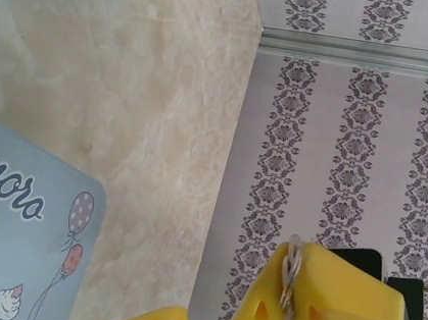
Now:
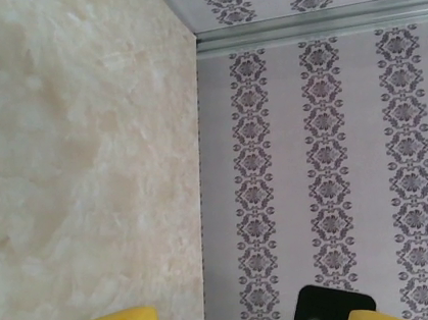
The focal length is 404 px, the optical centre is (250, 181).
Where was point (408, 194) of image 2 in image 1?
[414, 237]
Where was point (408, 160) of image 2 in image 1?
[423, 206]
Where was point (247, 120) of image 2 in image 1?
[283, 123]
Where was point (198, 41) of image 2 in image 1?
[262, 34]
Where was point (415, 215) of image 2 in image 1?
[415, 258]
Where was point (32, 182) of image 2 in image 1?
[122, 104]
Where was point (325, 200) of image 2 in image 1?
[335, 219]
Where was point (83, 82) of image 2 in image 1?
[182, 29]
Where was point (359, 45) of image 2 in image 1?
[408, 87]
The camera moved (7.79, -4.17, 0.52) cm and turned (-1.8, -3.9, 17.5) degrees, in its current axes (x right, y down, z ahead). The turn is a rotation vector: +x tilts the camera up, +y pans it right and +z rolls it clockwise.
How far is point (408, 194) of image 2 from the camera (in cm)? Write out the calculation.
Match in image 1: (414, 237)
Lens distortion: small
Without the rotation = (414, 237) rotated by (1.8, 3.9, -17.5) degrees = (454, 168)
Parallax in x = 454 − 408 = 46 px
Pixels from centre = 454 − 250 = 204 px
Depth = (focal length × move right − pixels from centre × move ahead) ÷ parallax = (404 × 7.79 − 204 × 0.52) ÷ 46 = (3147.16 − 106.08) ÷ 46 = 3041.08 ÷ 46 = 66.1 cm
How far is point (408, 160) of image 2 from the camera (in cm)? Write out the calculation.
Match in image 1: (423, 206)
Lens distortion: small
Without the rotation = (423, 206) rotated by (1.8, 3.9, -17.5) degrees = (454, 135)
Parallax in x = 454 − 408 = 46 px
Pixels from centre = 454 − 250 = 204 px
Depth = (focal length × move right − pixels from centre × move ahead) ÷ parallax = (404 × 7.79 − 204 × 0.52) ÷ 46 = (3147.16 − 106.08) ÷ 46 = 3041.08 ÷ 46 = 66.1 cm
